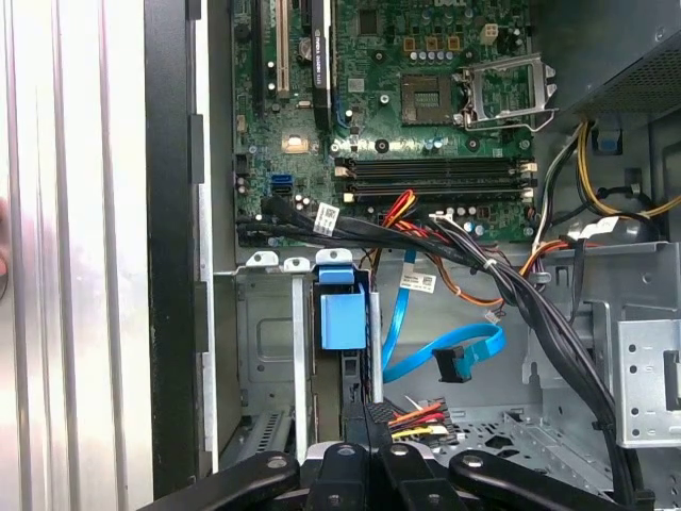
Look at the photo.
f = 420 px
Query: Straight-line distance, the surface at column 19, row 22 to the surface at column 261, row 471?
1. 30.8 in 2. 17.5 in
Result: 2. 17.5 in
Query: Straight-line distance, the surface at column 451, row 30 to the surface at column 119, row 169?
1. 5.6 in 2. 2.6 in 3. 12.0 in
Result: 3. 12.0 in
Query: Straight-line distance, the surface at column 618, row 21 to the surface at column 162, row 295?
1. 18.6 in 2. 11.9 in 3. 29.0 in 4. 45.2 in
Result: 2. 11.9 in
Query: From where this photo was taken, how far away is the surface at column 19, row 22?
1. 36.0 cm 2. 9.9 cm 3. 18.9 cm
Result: 1. 36.0 cm
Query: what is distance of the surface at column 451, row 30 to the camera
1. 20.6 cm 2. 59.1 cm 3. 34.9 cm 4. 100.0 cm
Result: 3. 34.9 cm
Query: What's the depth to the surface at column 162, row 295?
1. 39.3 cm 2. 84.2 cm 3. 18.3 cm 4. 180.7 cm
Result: 3. 18.3 cm
